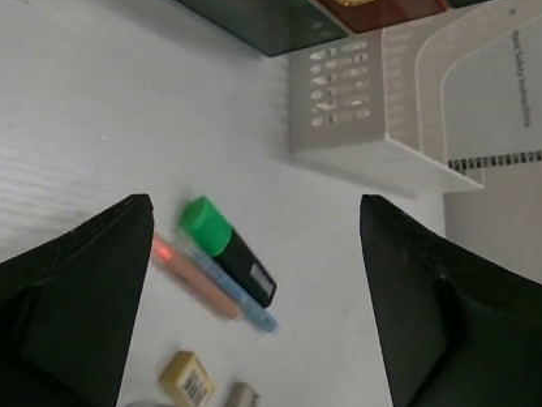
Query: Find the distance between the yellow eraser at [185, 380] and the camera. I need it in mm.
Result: Roughly 298 mm from the viewpoint.
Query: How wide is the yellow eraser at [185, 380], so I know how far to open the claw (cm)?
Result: I'd put it at 2.4 cm.
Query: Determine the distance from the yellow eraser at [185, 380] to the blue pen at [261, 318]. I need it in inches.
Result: The distance is about 3.4 in.
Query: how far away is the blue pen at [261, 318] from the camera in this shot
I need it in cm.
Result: I'd estimate 37.1 cm.
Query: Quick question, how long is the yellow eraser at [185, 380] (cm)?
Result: 3.4 cm, roughly.
